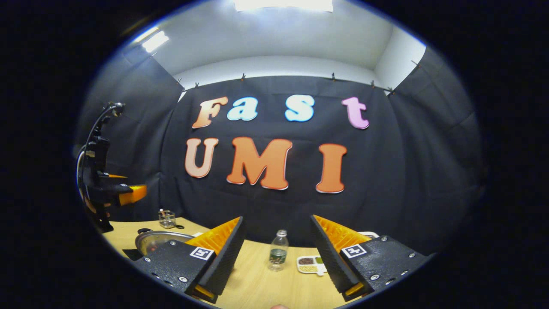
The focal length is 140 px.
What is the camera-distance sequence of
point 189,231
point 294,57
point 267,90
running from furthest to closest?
point 294,57 → point 267,90 → point 189,231

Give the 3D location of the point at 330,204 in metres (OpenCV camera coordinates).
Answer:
(0.291, 0.279, 0.635)

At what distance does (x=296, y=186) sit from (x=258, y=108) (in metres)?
0.591

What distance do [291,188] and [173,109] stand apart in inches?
49.77

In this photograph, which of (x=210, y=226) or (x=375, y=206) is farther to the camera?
(x=210, y=226)

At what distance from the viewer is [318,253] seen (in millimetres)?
461

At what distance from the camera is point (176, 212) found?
2.322 ft

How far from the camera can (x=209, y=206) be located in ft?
2.317

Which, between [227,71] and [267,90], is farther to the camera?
[227,71]

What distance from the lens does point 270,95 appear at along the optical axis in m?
0.839

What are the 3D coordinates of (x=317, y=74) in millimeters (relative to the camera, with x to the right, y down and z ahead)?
(430, -956, 1098)

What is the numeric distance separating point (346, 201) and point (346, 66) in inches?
63.81

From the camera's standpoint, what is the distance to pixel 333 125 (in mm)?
703

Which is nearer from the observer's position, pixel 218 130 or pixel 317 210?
pixel 317 210

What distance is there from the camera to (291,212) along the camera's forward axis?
2.153 feet

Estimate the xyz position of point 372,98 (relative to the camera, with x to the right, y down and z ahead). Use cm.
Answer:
(66.8, -46.1, 67.9)

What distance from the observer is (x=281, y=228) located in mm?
642

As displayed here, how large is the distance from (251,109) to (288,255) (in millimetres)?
949

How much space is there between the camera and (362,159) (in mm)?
648

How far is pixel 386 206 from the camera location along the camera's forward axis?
0.552 m

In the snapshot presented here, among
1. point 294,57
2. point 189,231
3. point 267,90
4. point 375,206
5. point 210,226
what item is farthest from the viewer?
point 294,57

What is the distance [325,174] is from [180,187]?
2.983ft

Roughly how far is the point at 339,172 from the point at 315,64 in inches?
54.40
